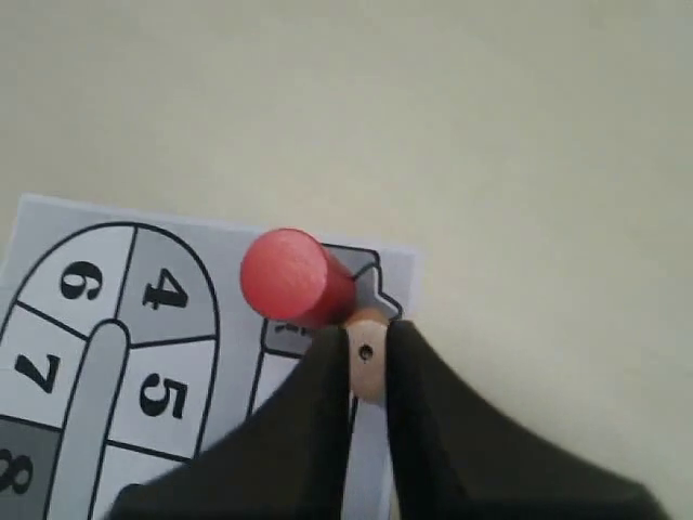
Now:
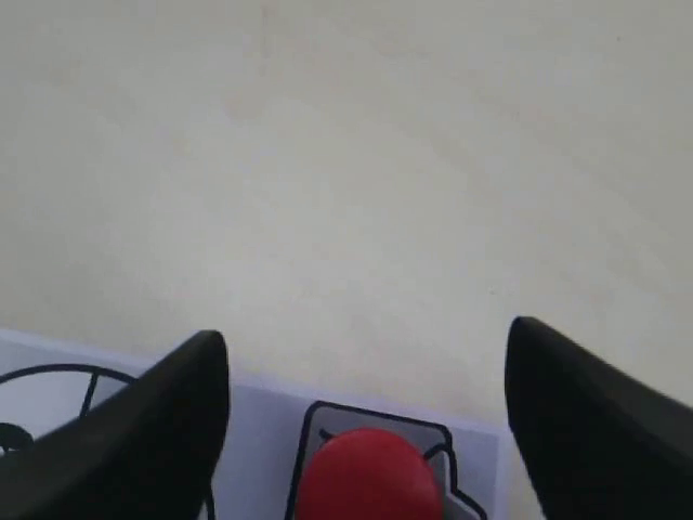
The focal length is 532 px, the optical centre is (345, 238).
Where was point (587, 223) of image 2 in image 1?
[499, 89]
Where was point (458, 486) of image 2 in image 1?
[383, 290]
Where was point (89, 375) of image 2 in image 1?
[131, 228]
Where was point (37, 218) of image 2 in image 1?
[86, 122]
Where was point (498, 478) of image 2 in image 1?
[413, 283]
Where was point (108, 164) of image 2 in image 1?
[132, 77]
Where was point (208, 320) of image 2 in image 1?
[207, 186]
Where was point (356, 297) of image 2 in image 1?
[313, 163]
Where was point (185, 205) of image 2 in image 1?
[187, 103]
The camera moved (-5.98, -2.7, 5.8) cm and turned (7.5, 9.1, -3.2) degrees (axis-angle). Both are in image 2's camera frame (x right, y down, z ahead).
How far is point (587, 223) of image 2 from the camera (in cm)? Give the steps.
In image 1: (499, 89)
Lens distortion: small
Without the rotation = (499, 89) rotated by (-7.5, -9.1, 3.2) degrees = (414, 171)
Parallax in x = 414 - 587 = -173 px
Pixels from centre = 414 - 345 = 69 px
Depth = (focal length * move right - pixels from centre * move ahead) / parallax = (532 * (-5.98) - 69 * 5.8) / (-173) = (-3181.36 - 400.2) / (-173) = -3581.56 / (-173) = 20.7 cm
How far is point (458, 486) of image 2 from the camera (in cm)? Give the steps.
In image 1: (383, 290)
Lens distortion: small
Without the rotation = (383, 290) rotated by (-7.5, -9.1, 3.2) degrees = (293, 362)
Parallax in x = 293 - 458 = -165 px
Pixels from centre = 293 - 345 = -52 px
Depth = (focal length * move right - pixels from centre * move ahead) / parallax = (532 * (-5.98) - (-52) * 5.8) / (-165) = (-3181.36 - (-301.6)) / (-165) = -2879.76 / (-165) = 17.5 cm
